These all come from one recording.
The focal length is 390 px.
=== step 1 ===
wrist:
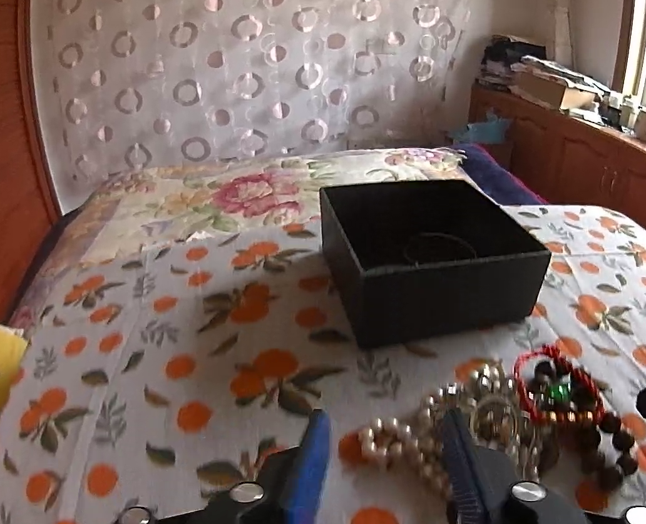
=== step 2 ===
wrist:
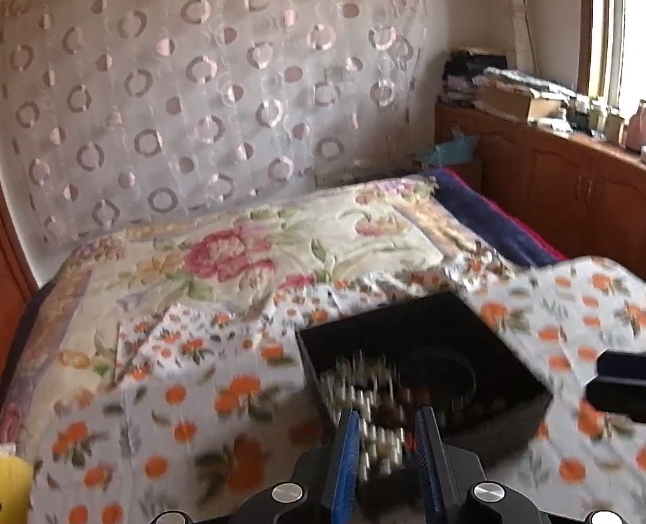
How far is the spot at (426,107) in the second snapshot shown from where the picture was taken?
211.2 cm
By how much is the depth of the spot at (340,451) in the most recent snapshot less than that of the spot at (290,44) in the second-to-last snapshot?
169.7 cm
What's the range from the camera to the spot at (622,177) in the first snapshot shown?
114.1 cm
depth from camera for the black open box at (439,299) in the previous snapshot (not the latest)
21.4 cm
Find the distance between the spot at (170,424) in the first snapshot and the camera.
19.0 cm
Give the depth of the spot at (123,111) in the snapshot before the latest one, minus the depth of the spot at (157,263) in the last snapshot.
65.9 cm
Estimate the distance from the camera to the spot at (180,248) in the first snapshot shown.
35.2 cm
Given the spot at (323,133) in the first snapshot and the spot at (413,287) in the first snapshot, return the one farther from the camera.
The spot at (323,133) in the first snapshot
